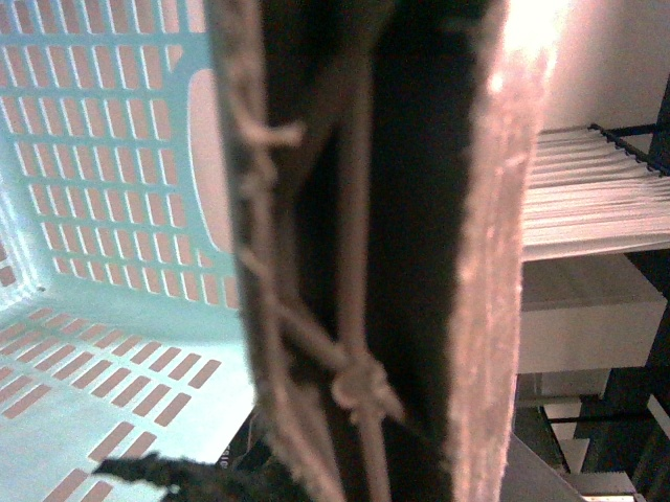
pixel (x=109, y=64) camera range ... 23.4 centimetres
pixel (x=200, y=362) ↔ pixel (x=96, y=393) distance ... 6.2 centimetres
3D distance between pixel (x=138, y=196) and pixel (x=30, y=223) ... 9.4 centimetres
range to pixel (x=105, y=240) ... 28.6 centimetres
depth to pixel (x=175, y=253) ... 27.8 centimetres
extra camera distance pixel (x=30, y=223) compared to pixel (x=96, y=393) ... 4.6 centimetres
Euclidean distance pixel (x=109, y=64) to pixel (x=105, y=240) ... 11.5 centimetres
